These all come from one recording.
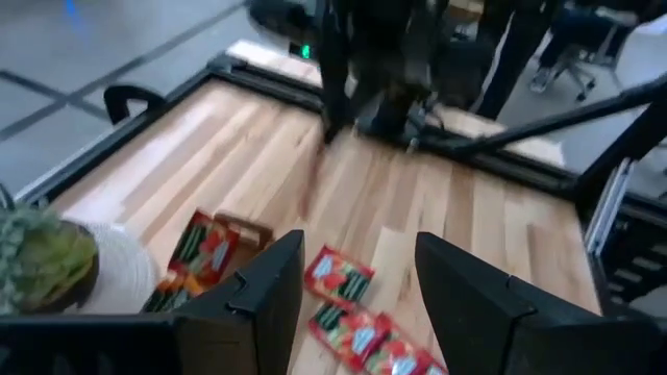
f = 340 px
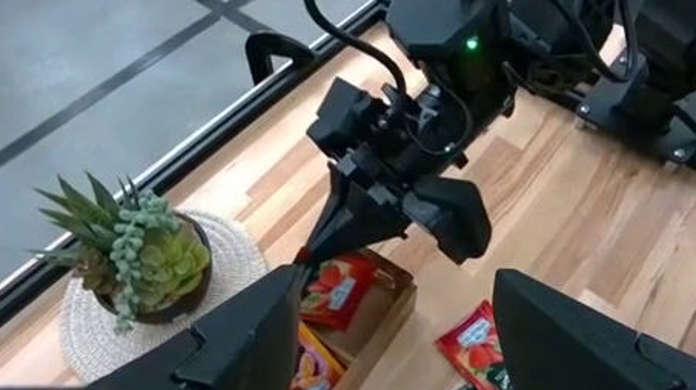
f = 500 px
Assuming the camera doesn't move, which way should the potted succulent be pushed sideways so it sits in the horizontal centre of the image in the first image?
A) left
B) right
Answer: B)
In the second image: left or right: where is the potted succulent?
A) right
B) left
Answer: B)
